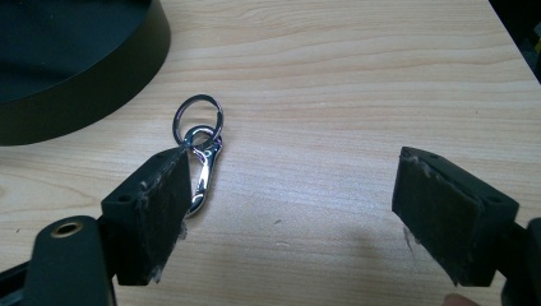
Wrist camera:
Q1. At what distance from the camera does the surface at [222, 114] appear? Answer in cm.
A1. 14.9cm

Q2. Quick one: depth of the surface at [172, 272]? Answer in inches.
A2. 4.4in

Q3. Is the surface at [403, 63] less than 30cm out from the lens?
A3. yes

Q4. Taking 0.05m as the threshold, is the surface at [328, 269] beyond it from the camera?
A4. yes

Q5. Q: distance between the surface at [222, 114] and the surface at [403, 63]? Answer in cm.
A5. 11.5cm

